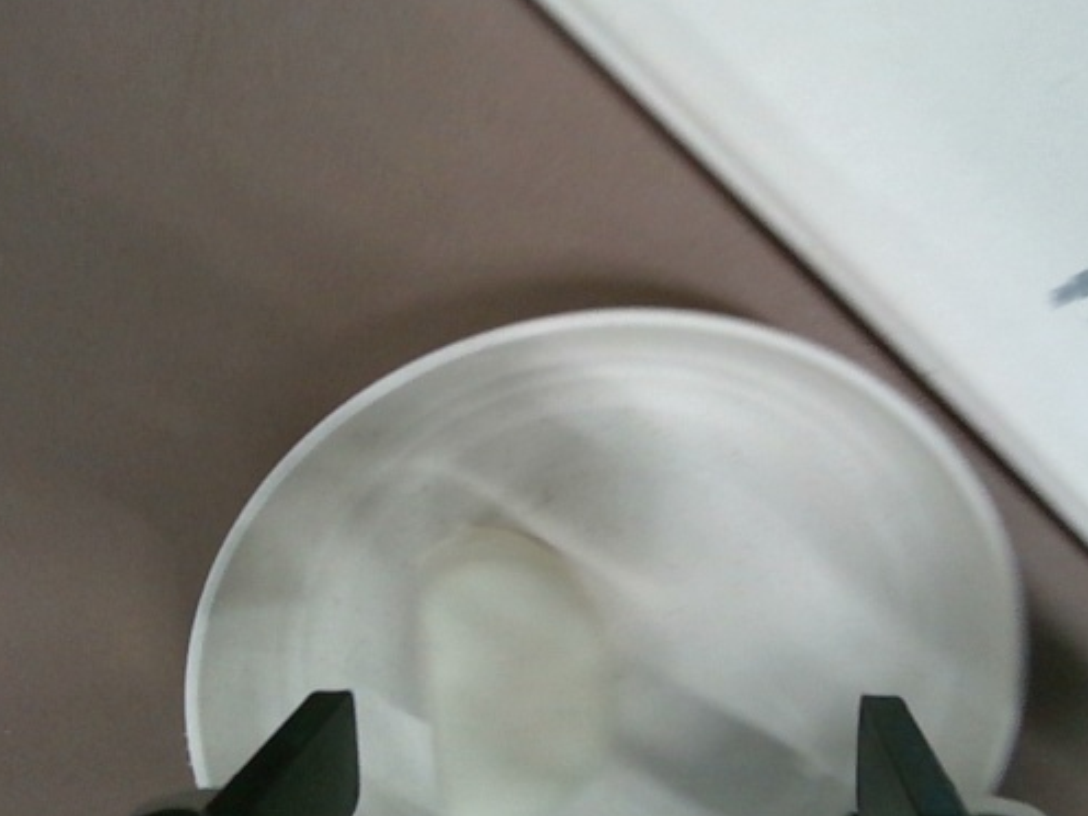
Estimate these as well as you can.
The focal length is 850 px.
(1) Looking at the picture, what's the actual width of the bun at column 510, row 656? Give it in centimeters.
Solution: Somewhere near 4.6 centimeters.
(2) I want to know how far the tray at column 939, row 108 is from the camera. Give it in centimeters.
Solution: It's 18.5 centimeters away.
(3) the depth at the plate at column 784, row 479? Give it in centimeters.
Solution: It's 20.3 centimeters away.
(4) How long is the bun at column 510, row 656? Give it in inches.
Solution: I make the bun at column 510, row 656 about 2.8 inches.
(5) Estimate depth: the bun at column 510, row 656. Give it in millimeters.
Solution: The depth is 202 millimeters.
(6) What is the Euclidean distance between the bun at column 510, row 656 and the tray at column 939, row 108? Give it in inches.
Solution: roughly 6.2 inches
